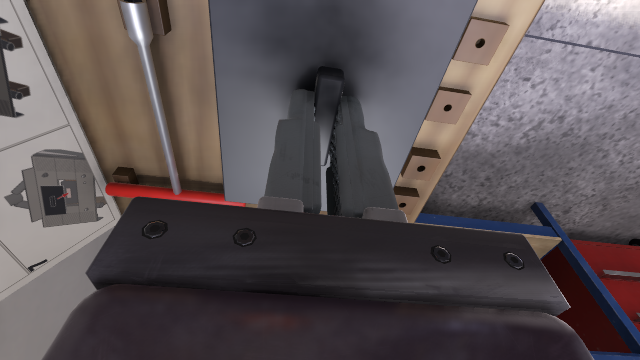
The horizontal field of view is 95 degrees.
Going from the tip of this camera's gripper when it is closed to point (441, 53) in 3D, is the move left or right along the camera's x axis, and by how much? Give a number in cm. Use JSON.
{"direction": "right", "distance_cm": 5.3}

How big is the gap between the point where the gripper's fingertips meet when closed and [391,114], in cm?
3.5

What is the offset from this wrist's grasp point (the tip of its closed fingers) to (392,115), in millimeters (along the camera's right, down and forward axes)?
(36, -2, 2)

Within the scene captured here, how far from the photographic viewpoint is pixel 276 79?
0.139m

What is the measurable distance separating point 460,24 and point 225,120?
11.6 cm

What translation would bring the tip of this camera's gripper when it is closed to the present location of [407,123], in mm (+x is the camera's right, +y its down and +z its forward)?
(45, 2, 5)

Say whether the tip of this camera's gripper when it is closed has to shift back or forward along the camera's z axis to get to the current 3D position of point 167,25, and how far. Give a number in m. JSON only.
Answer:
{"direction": "forward", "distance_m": 0.066}

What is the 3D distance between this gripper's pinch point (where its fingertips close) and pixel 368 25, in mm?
47

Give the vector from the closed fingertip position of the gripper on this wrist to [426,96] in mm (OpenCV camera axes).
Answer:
(51, -10, -5)

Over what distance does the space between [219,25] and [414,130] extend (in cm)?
10.5

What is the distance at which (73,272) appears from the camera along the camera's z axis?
69.2cm

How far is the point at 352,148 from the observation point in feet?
0.361

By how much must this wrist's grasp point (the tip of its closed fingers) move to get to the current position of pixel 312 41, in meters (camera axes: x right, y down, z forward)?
(-0.004, -0.028, -0.023)

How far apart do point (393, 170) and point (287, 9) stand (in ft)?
0.336

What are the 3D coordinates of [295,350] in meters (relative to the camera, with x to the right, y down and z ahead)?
(-0.004, 0.027, 0.047)

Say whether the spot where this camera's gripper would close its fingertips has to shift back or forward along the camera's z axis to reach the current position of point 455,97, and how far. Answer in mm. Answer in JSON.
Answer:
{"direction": "forward", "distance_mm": 104}

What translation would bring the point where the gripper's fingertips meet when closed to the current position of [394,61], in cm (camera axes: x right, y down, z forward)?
(3.2, -2.2, -1.7)

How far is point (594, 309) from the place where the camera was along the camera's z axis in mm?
1396

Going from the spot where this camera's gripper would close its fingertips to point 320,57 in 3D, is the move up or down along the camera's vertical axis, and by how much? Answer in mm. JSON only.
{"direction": "up", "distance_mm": 23}

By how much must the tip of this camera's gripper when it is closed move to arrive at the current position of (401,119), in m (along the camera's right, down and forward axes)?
(0.041, 0.000, 0.003)
